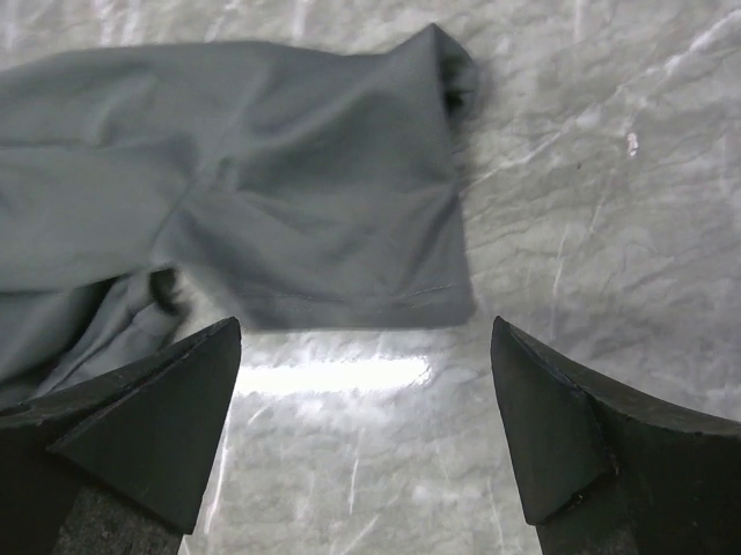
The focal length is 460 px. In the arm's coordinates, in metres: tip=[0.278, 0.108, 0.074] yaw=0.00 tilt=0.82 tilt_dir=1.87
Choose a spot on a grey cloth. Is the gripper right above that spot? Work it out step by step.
Grey cloth: pixel (284, 174)
Spot straight below the gripper: (413, 301)
Gap right in the image ≈ -0.059 m
Gap up in the image ≈ 0.059 m
Image right, in the arm's axes = (cos(yaw), sin(yaw)) = (cos(0.00), sin(0.00)) = (1.000, 0.000)
Image up, in the arm's axes = (-sin(yaw), cos(yaw)) = (0.000, 1.000)
Move = gap right × image right + gap up × image up = -0.059 × (1.000, 0.000) + 0.059 × (0.000, 1.000) = (-0.059, 0.059) m
Target = tip + move = (0.278, 0.108) + (-0.059, 0.059) = (0.219, 0.167) m
Length of the move = √((-0.059)² + 0.059²) = 0.083 m
Lined up (within 0.02 m)? 0.083 ≥ 0.02, so no
